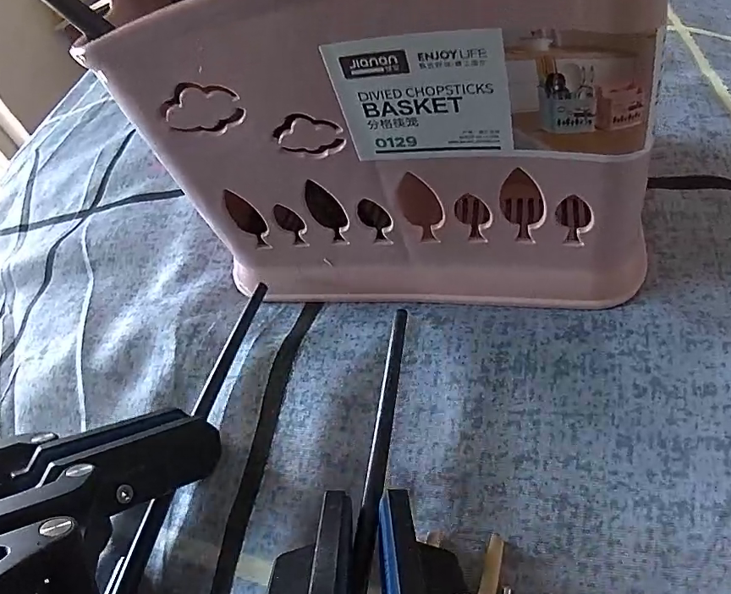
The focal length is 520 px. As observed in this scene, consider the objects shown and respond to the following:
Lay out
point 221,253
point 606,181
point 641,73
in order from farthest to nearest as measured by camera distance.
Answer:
1. point 221,253
2. point 606,181
3. point 641,73

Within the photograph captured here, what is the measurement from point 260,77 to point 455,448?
0.10m

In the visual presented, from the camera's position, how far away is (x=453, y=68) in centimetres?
10.2

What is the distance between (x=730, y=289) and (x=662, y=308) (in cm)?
2.7

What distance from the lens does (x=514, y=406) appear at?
133mm

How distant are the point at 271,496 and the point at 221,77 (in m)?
0.11

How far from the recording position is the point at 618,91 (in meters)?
0.10

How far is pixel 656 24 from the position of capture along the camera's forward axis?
0.08 metres

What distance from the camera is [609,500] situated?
111 millimetres

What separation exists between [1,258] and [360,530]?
0.992 ft

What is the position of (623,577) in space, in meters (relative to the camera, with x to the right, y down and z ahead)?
(0.061, 0.063, 0.098)

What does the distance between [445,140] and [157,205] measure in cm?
17.4

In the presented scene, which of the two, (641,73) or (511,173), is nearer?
(641,73)

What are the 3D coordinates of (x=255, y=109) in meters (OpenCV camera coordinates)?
(-0.027, -0.047, 0.123)

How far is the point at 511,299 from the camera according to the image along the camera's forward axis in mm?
153

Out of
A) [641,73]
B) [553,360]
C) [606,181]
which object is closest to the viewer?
[641,73]

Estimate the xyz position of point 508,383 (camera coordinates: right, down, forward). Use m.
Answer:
(0.039, 0.023, 0.138)

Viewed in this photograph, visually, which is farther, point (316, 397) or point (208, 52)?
point (316, 397)

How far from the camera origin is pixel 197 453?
5.45 inches

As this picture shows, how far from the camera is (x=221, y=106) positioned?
124mm

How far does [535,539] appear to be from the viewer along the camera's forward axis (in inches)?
4.36

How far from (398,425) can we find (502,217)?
64 mm

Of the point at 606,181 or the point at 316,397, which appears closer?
the point at 606,181
